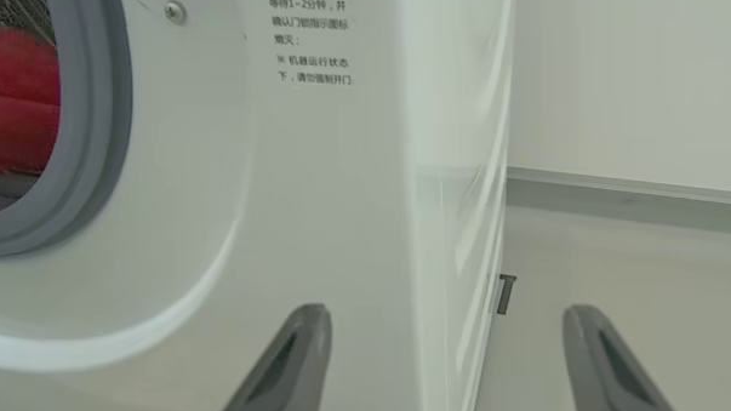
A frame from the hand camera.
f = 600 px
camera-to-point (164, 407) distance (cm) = 37.5
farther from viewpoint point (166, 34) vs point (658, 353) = point (658, 353)
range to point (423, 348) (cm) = 29.8
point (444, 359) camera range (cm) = 35.3
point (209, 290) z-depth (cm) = 31.1
